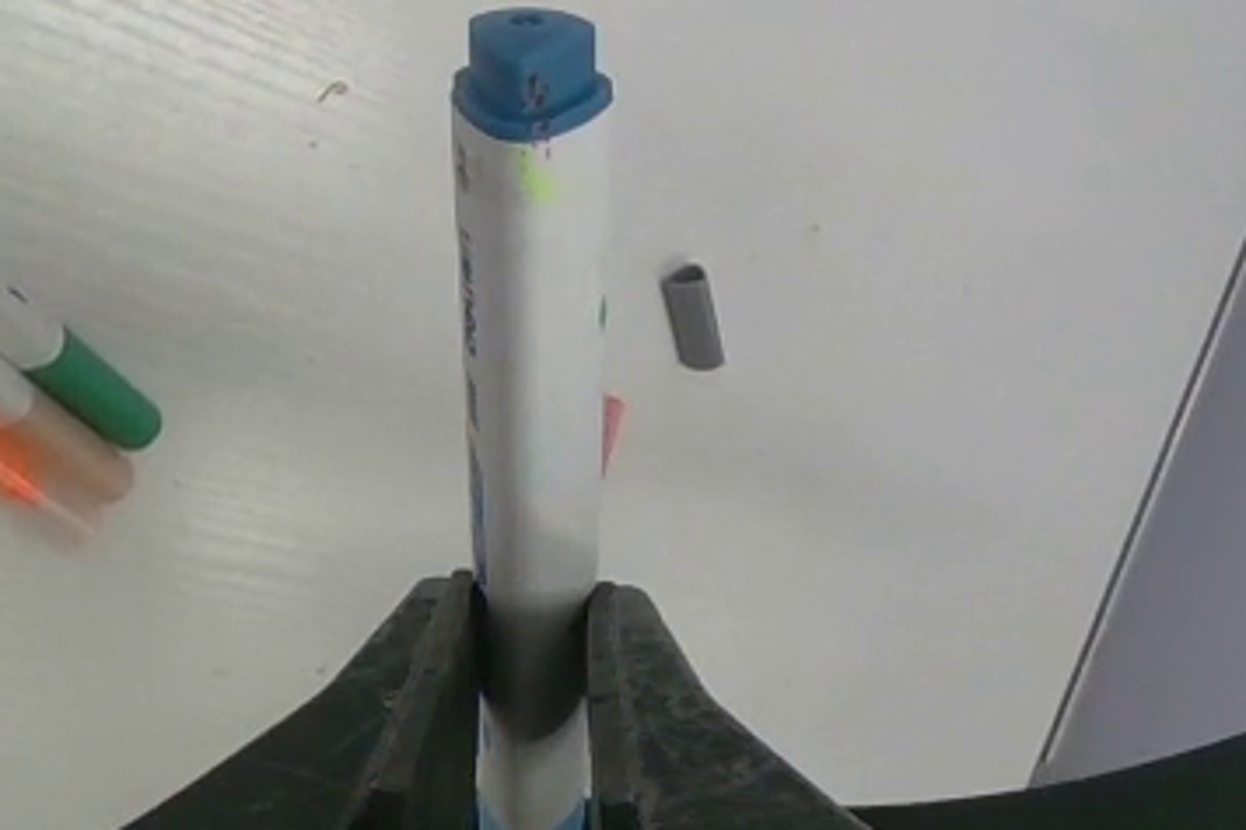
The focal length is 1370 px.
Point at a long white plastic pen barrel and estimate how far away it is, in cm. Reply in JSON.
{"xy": [533, 92], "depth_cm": 10.4}
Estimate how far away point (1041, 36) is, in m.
0.474
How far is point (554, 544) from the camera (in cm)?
13.2
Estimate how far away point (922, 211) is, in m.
0.463
